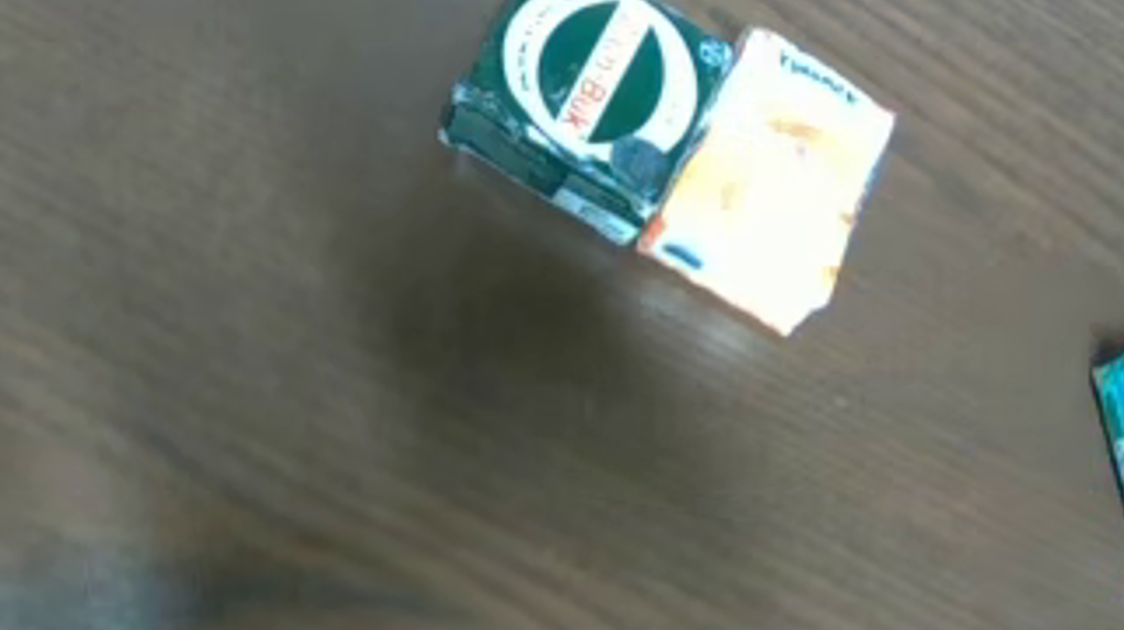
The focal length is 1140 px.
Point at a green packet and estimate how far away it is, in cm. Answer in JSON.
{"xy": [586, 92], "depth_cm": 30.6}
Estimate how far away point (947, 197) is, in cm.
36.7
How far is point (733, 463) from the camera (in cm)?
32.0
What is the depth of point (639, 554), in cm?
30.6
